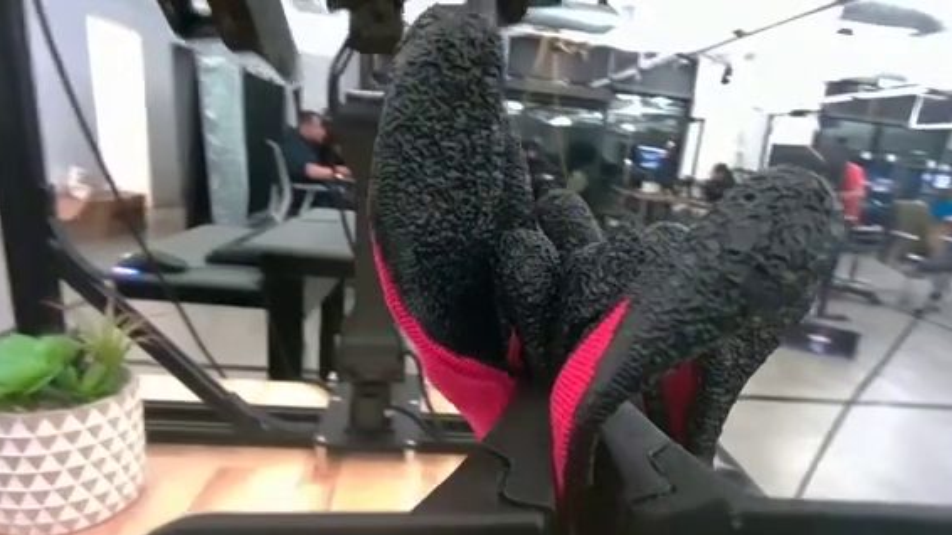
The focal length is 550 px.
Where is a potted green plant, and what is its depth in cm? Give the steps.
Pixel: (58, 423)
Opposite edges: (43, 337), (65, 531)
Size in the image = √((65 − 43)² + (531 − 337)²) = 195 px
Actual size ≈ 17.8 cm
Distance = focal length × actual size / size in the image = 550 × 17.8 / 195 = 50.2 cm
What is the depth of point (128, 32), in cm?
451.1
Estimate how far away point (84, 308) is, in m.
0.577
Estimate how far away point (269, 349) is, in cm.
115.7
